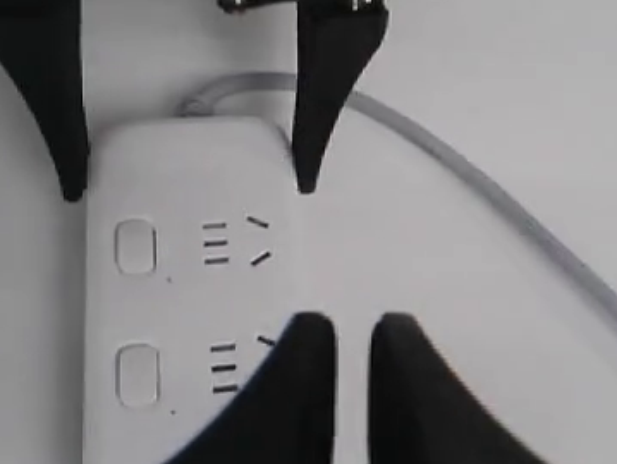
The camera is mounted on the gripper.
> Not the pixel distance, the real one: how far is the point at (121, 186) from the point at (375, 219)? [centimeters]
9.8 cm
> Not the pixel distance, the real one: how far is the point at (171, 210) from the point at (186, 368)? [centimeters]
5.5 cm
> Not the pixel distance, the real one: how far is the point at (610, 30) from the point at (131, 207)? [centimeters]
23.9 cm
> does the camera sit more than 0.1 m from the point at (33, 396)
yes
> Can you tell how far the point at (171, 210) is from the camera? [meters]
0.291 m
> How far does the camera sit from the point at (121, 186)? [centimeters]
29.3 cm
